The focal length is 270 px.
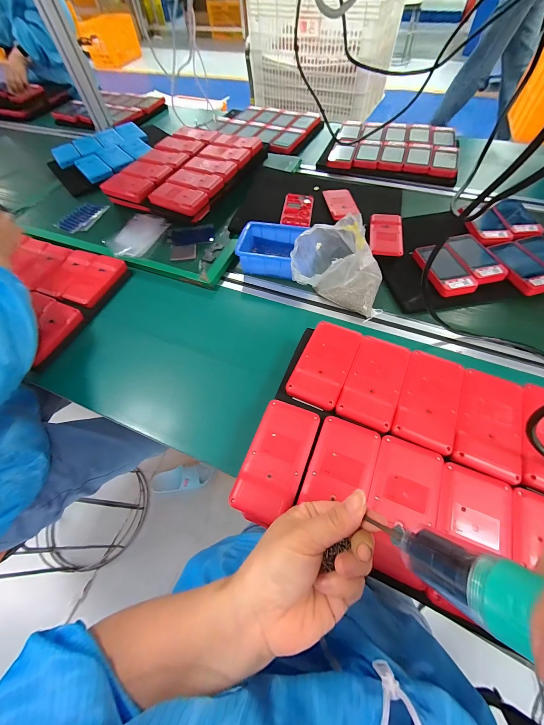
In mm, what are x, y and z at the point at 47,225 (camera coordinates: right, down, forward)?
(-522, -320, 630)

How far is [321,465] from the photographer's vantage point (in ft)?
0.915

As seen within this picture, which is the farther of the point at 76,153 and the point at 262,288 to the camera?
the point at 76,153

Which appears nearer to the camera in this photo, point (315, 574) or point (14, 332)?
point (315, 574)

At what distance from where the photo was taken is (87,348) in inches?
19.04

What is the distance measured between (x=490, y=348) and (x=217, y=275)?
49.3cm

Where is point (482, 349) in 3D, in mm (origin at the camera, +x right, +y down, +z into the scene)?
(342, -21, 439)

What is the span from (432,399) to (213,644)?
296mm

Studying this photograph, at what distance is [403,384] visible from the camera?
321 mm

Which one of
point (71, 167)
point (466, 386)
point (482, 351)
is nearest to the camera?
point (466, 386)

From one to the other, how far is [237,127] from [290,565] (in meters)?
1.123

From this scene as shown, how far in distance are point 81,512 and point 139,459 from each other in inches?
25.68

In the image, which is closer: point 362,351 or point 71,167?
point 362,351

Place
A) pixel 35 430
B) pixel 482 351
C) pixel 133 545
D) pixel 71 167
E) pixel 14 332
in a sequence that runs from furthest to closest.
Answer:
pixel 133 545
pixel 71 167
pixel 35 430
pixel 482 351
pixel 14 332

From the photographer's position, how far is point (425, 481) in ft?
0.875

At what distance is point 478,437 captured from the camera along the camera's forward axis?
28.5 centimetres

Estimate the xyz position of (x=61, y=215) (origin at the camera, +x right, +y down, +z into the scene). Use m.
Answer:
(-0.516, -0.359, 0.664)

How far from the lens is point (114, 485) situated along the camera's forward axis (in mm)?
952

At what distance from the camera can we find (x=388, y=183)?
26.96 inches

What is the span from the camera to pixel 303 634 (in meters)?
0.179

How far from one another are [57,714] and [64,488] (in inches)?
17.55

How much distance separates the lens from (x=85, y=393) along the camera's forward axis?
45.5 cm

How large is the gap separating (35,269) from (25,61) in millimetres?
1238
